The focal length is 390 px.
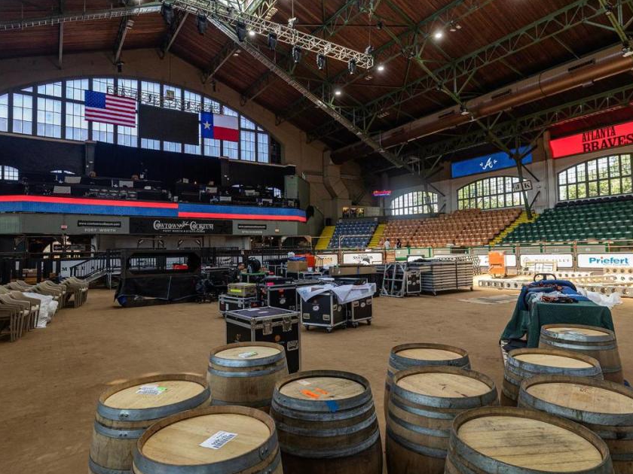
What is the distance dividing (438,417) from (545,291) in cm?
369

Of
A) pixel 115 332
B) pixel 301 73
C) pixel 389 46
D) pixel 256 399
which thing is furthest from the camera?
pixel 301 73

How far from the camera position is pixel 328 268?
450 inches

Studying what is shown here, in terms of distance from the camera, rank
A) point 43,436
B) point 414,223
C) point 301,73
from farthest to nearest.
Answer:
point 414,223 → point 301,73 → point 43,436

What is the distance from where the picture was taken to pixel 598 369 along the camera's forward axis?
2.15 meters

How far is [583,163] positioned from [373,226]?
45.6 ft

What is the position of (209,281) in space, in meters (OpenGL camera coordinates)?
(-3.18, -1.33, -11.53)

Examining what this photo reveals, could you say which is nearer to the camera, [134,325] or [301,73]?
[134,325]

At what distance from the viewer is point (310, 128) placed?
30.0 m

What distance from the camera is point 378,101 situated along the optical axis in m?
22.6

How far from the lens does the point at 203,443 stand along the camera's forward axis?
1.43 meters

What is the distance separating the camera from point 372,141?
24.4 metres

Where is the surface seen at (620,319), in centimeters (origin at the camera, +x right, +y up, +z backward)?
(578, -157, -723)

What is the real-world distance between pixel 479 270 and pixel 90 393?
1609cm

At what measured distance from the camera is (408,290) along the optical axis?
37.9 ft

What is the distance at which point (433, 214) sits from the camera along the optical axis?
92.4 feet

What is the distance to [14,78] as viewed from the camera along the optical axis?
2168cm

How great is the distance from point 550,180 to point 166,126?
23.4 m

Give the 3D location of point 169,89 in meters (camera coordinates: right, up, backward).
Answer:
(-9.77, 9.84, -26.00)

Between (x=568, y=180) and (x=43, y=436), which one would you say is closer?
(x=43, y=436)

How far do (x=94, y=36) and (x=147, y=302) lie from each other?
17925 mm

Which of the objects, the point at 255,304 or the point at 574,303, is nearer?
the point at 574,303

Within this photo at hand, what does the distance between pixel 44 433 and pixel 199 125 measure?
969 inches
